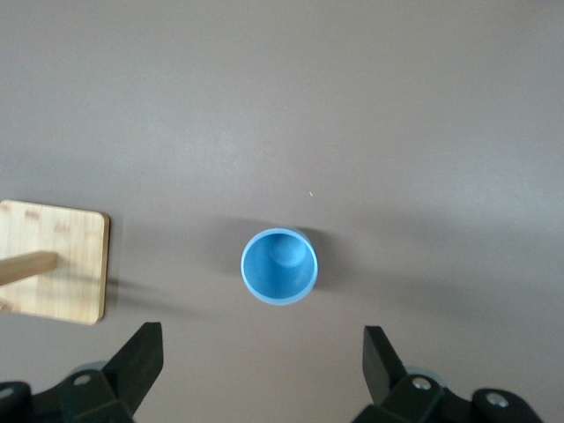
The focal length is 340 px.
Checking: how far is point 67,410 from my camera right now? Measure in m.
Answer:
0.091 m
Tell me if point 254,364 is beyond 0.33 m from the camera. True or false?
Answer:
true
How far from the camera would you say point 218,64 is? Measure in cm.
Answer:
44.5 cm
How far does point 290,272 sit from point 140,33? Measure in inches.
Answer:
14.8 in
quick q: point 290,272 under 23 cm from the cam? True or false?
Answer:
false
